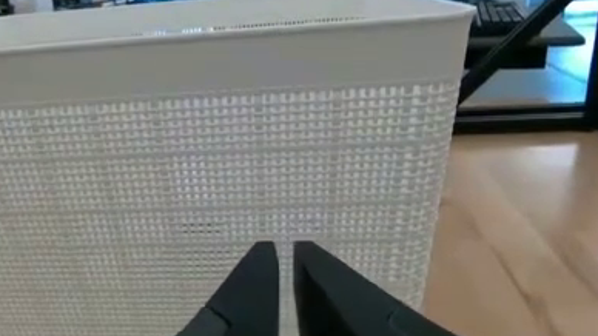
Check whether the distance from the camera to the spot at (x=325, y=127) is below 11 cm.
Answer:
no
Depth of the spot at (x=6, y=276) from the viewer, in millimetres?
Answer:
Roughly 226 mm.
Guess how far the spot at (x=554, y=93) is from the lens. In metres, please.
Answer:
0.833 m, roughly.
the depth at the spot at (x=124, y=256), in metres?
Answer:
Somewhere near 0.220 m.
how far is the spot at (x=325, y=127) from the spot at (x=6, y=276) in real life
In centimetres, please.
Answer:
Straight line: 17.0 cm.
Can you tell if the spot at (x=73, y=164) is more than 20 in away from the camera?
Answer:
no
